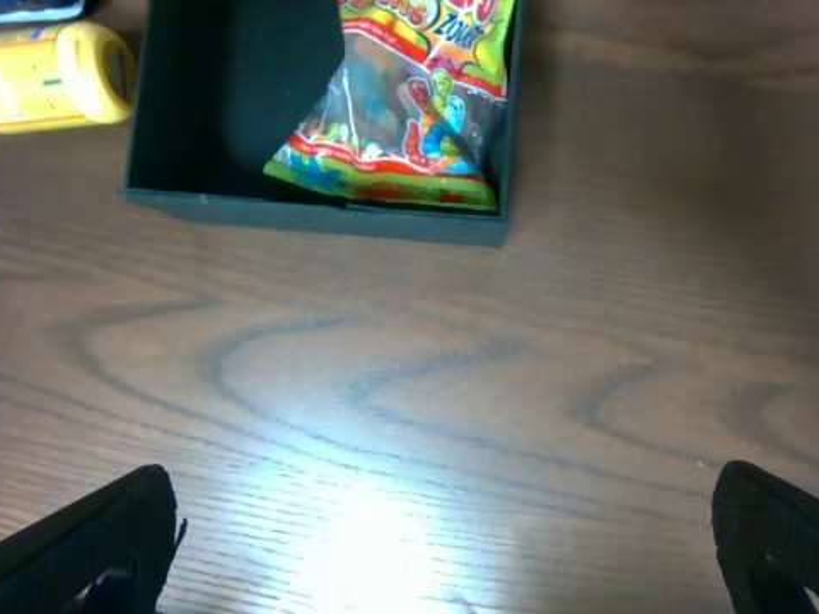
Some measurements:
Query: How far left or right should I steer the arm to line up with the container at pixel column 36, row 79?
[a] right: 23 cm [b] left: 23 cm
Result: [b]
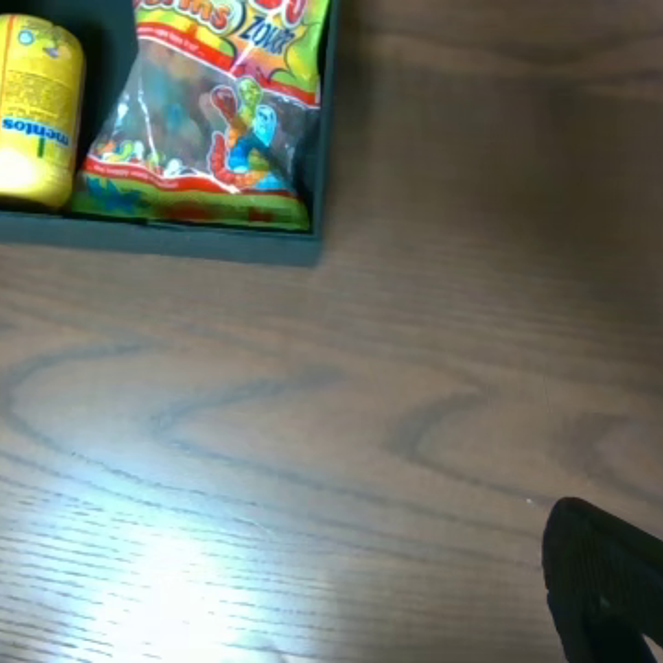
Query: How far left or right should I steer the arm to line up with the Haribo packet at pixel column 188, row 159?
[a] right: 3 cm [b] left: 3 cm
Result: [b]
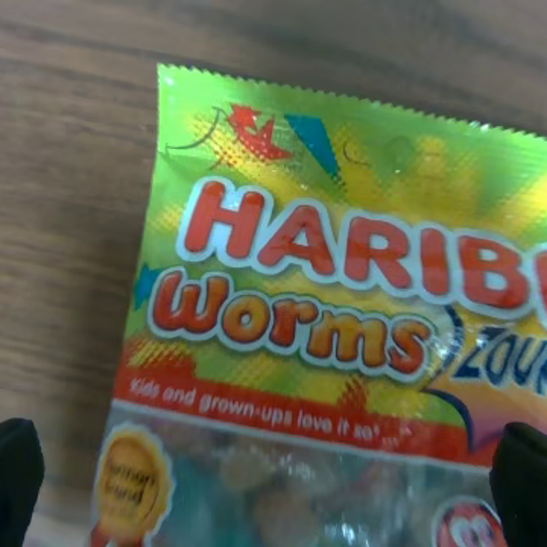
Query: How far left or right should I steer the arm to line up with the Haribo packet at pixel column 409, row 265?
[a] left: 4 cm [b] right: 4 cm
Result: [b]
